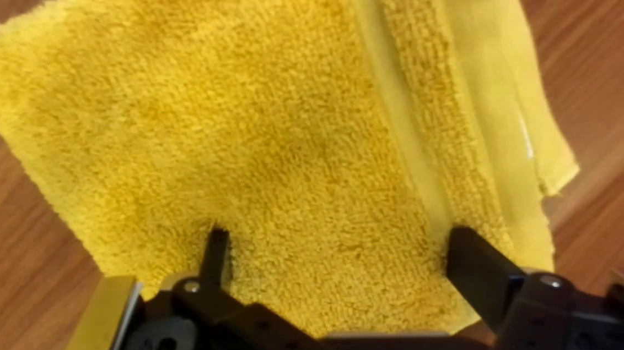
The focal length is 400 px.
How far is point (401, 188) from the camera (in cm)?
15.5
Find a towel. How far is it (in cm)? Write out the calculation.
Pixel: (249, 137)
Edges: (23, 168), (578, 168)
Apparent size = 578 - 23 = 555 px
Real size: about 22.9 cm
Depth = focal length * real size / apparent size = 400 * 22.9 / 555 = 16.5 cm
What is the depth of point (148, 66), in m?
0.14
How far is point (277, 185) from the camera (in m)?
0.15
